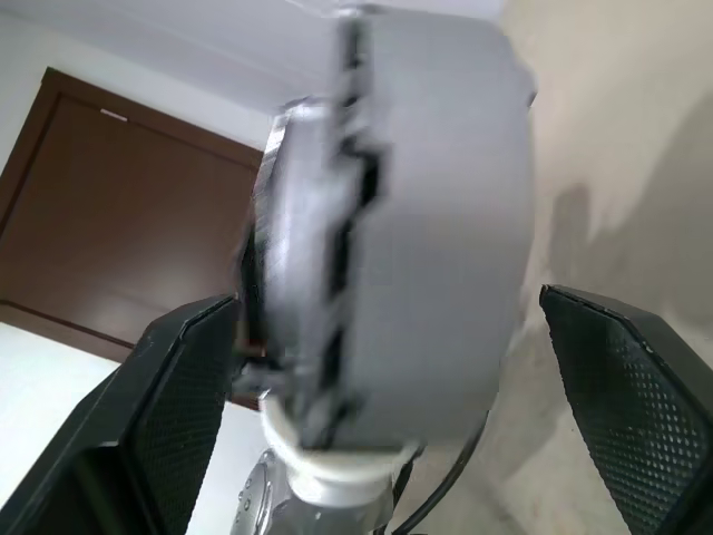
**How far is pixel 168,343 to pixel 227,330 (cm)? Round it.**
About 2 cm.

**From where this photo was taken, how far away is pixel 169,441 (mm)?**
Estimated at 66 mm.

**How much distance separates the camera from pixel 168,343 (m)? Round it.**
I'd say 0.07 m.

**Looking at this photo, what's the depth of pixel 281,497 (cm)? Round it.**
I'd estimate 19 cm.

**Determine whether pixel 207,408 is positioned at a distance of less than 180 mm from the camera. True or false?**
True.

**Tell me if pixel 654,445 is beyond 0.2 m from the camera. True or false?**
False.

